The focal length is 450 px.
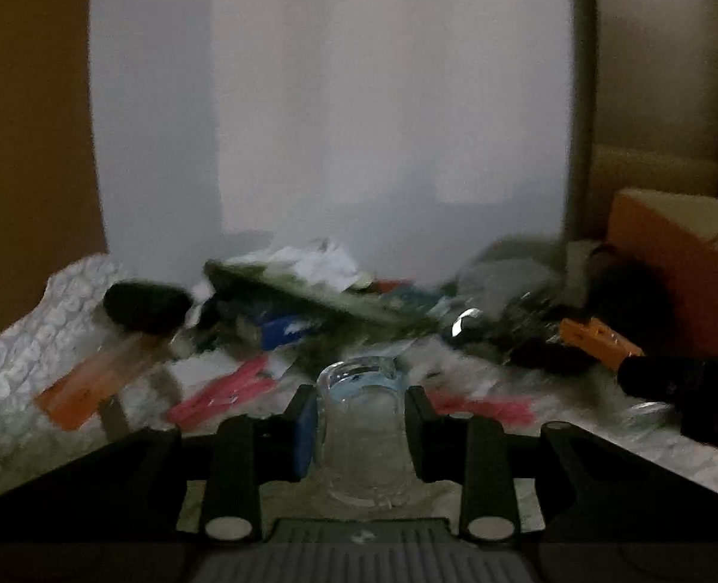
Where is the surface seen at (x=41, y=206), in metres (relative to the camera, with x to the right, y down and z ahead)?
(-0.263, -0.072, 0.293)

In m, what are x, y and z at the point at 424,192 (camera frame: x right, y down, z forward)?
(0.059, -0.090, 0.393)

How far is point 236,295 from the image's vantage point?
28.5 centimetres

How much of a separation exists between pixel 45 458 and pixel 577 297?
1.265 ft

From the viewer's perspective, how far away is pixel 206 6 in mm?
320

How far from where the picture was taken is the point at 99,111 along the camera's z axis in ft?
1.16

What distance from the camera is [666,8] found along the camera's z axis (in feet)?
0.97

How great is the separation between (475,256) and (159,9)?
38.5 centimetres

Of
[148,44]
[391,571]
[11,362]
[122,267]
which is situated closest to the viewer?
[391,571]

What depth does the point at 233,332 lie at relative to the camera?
0.953ft

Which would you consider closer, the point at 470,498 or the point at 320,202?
the point at 470,498

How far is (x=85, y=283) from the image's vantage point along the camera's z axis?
33.9cm

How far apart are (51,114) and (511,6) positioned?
0.41 meters

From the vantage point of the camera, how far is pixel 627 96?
1.108 feet

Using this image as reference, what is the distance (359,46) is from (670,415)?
0.37 metres

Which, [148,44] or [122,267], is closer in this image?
[148,44]

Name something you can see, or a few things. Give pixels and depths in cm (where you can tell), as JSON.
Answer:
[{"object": "small clear plastic cup", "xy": [362, 433]}, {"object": "orange clothespin", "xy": [597, 340], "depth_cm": 19.1}, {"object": "white wall", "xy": [331, 86], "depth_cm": 35.5}, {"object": "orange tube", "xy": [91, 385], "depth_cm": 26.1}, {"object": "blue packet", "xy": [286, 328], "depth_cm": 25.8}]

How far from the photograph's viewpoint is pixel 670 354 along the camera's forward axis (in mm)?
236
